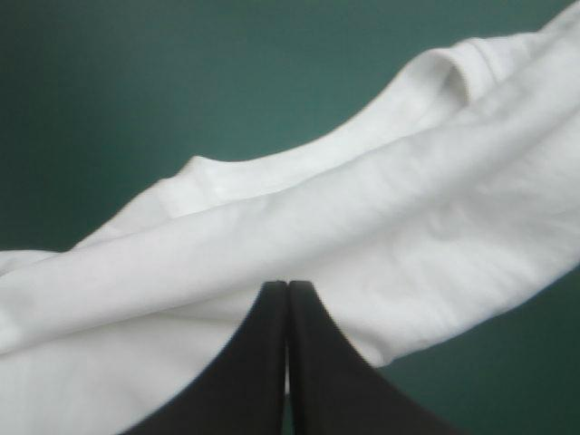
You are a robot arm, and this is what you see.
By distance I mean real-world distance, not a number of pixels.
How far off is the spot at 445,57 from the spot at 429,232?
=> 4.0 in.
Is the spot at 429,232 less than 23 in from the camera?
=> Yep.
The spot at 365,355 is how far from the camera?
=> 9.2 in.
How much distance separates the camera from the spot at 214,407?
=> 2.5 in.
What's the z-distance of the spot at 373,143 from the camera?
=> 10.1 in.
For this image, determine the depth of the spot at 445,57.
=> 10.1 in.
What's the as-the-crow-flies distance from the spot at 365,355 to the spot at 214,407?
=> 7.3 in.
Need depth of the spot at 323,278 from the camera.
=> 9.4 in.
